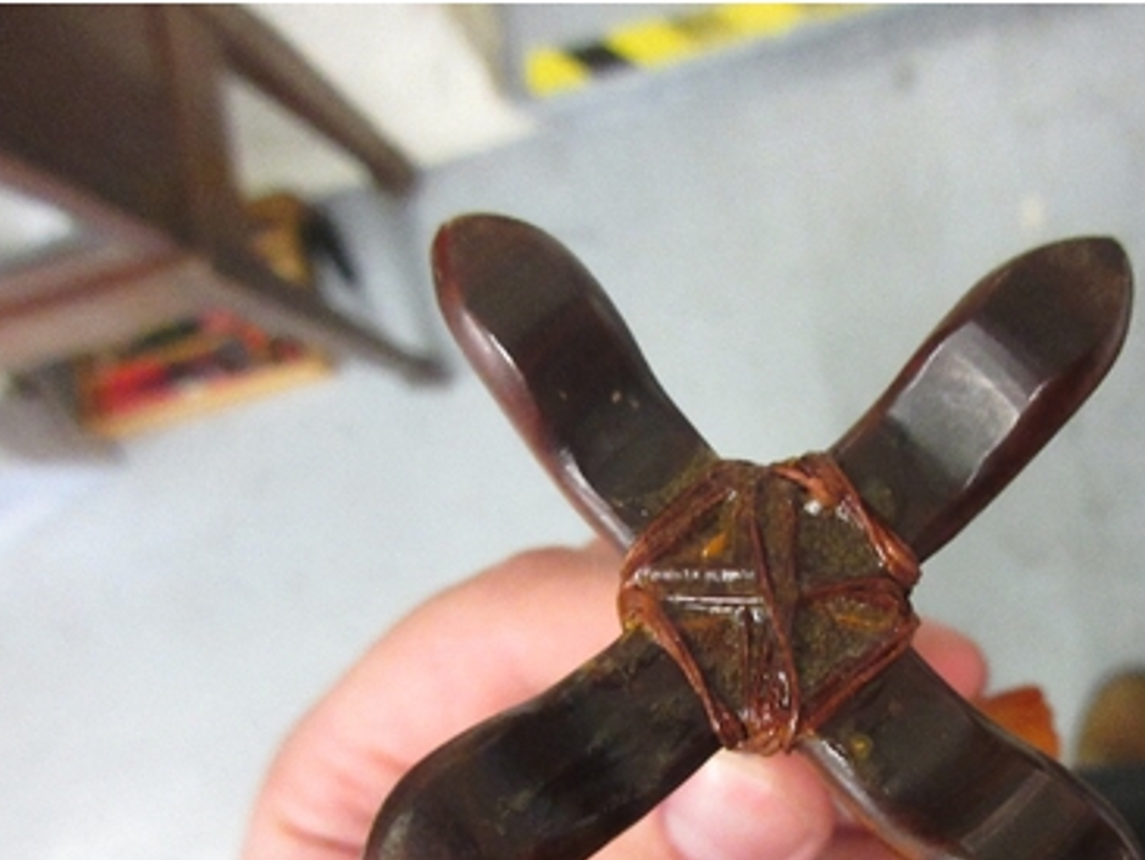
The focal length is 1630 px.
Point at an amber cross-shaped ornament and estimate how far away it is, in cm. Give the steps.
Position in the image: (771, 611)
Opposite edges: (414, 767), (1121, 824)
Size in the image = sqrt((1121 - 414)^2 + (824 - 767)^2) = 709 px
True size ≈ 6.4 cm
Distance from the camera = focal length * true size / size in the image = 1630 * 6.4 / 709 = 14.7 cm
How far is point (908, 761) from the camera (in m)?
0.148
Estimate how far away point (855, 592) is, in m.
0.146
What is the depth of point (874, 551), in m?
0.147
